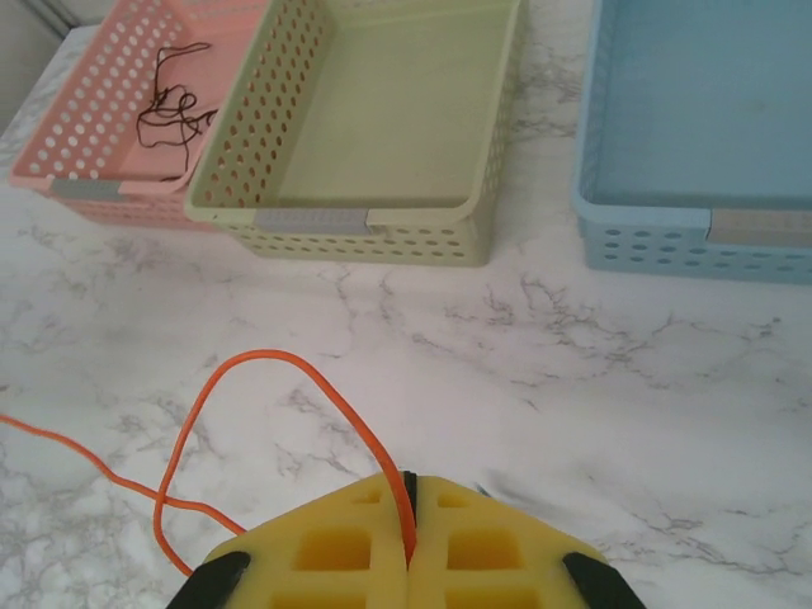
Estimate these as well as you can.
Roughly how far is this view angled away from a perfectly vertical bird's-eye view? 30°
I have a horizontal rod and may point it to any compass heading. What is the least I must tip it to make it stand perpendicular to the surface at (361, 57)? 89°
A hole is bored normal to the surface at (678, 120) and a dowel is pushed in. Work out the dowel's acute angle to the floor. 89°
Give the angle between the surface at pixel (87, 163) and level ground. 86°
